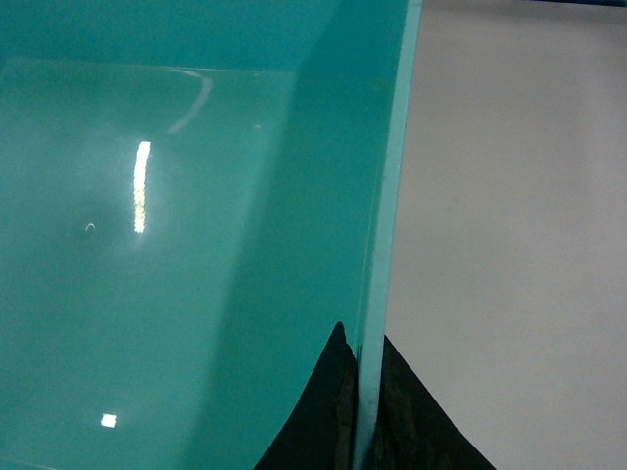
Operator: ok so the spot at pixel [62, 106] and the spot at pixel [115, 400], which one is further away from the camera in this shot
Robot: The spot at pixel [62, 106]
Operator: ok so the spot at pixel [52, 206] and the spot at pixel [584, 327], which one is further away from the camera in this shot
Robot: The spot at pixel [584, 327]
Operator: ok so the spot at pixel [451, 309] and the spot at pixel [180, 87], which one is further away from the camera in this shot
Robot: The spot at pixel [451, 309]
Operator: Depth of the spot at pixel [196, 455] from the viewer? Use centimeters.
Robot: 16.5 cm
